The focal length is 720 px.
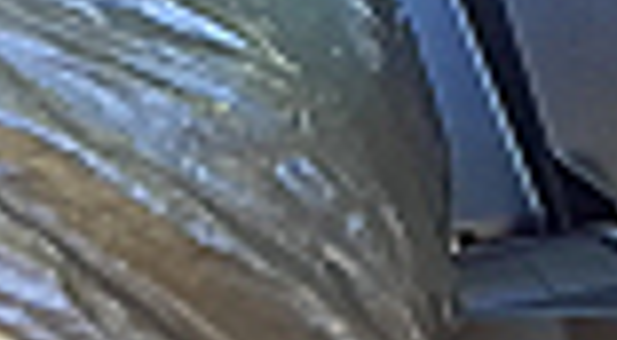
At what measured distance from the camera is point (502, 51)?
0.562 meters

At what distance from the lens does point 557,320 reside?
0.911ft

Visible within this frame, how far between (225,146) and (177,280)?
0.094 ft

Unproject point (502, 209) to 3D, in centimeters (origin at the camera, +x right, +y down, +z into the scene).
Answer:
(14.0, 2.8, 53.6)

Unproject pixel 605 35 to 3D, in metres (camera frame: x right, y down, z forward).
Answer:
(0.230, -0.106, 0.577)

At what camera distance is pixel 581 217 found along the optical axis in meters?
0.527

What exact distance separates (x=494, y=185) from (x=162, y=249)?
1.439 ft

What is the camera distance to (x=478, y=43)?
57.9cm

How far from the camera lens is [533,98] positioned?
0.543 meters

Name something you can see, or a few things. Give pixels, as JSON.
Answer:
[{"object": "bag", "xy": [146, 67]}]

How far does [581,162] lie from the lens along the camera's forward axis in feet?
1.757

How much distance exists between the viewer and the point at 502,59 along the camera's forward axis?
56.2cm

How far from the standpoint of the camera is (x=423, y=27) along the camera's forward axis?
580 mm
